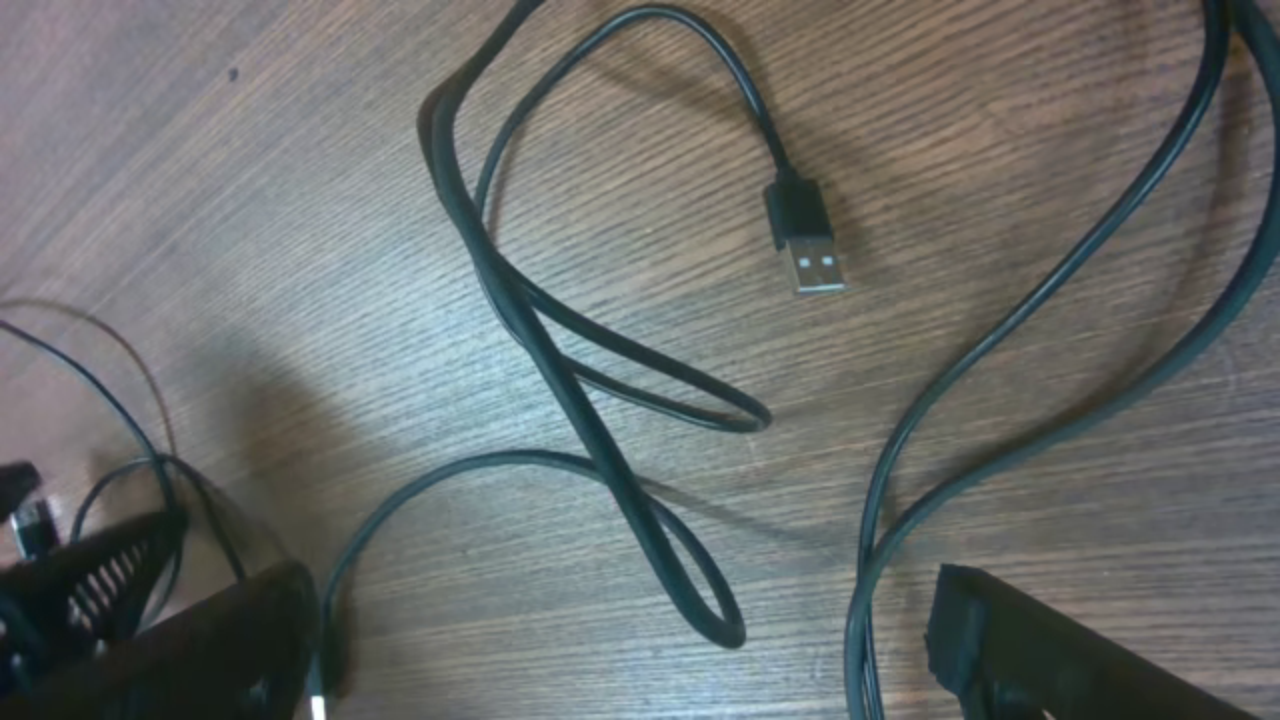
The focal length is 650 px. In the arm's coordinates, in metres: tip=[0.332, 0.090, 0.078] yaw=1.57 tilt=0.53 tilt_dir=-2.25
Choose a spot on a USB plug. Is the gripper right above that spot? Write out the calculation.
USB plug: pixel (793, 197)
Going straight down, the gripper lands at: (772, 457)
Offset right in the image ≈ 0.006 m
Offset up in the image ≈ 0.067 m
Image right, in the arm's axes = (cos(yaw), sin(yaw)) = (cos(1.57), sin(1.57)) = (0.001, 1.000)
Image up, in the arm's axes = (-sin(yaw), cos(yaw)) = (-1.000, 0.001)
Move = offset right × image right + offset up × image up = 0.006 × (0.001, 1.000) + 0.067 × (-1.000, 0.001) = (-0.067, 0.006) m
Target = tip + move = (0.332, 0.090) + (-0.067, 0.006) = (0.265, 0.096) m
Distance to move = √((-0.067)² + 0.006²) = 0.067 m
Lined up (within 0.02 m)? 0.067 ≥ 0.02, so no
